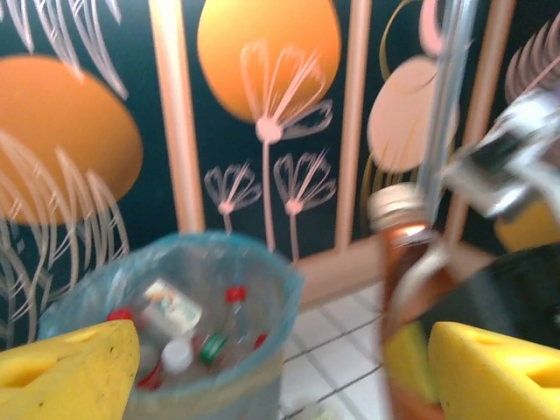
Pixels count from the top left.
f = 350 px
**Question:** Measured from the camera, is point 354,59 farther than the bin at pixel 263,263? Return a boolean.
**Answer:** true

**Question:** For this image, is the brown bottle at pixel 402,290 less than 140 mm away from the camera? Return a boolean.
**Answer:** false

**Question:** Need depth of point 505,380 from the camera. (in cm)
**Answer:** 6.4 cm

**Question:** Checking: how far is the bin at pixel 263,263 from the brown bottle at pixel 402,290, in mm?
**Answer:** 276 mm

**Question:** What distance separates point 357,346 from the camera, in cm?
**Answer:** 69.2 cm

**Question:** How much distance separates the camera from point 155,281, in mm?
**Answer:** 490 mm

